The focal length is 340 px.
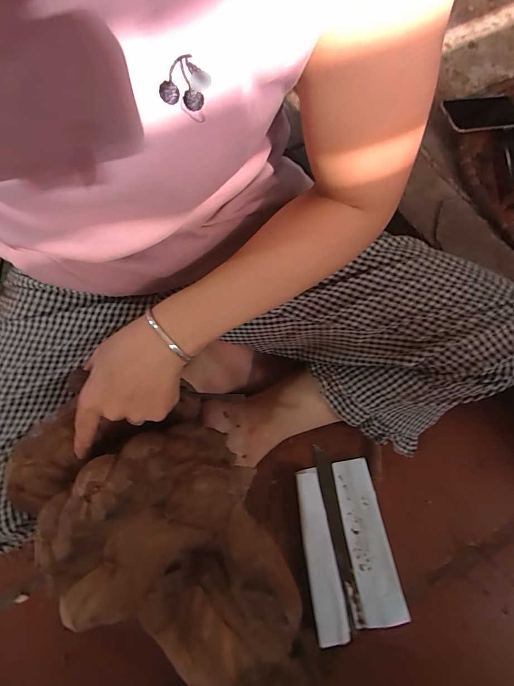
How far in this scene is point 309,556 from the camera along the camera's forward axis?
1.529ft

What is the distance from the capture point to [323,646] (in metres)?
0.435

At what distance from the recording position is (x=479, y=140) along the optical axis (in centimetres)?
59.2

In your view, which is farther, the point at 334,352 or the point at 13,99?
the point at 334,352

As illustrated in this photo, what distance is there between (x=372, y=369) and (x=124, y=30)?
37.7 centimetres

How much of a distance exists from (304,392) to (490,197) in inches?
17.05

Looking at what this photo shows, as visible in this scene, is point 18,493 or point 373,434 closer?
point 18,493

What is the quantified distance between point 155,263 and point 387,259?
0.801 feet

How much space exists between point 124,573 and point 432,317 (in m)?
0.392

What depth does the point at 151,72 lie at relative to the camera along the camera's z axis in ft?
0.493

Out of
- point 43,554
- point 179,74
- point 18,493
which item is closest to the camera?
point 179,74

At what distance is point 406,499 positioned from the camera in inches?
19.87

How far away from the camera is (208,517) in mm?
326

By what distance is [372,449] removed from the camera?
0.513 meters

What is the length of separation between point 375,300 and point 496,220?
0.313 meters

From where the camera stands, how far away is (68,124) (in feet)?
0.575

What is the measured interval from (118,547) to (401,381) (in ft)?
1.124

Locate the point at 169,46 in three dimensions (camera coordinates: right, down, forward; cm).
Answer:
(-3.6, -12.2, 14.1)

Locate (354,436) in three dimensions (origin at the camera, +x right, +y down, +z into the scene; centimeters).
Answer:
(14.7, 14.1, 51.6)

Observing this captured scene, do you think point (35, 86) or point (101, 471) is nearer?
point (35, 86)

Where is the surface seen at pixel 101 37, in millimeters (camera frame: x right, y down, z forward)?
(-66, -130, 146)

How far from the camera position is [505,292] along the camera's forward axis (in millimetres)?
368

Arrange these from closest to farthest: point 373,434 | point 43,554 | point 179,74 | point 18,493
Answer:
point 179,74, point 43,554, point 18,493, point 373,434
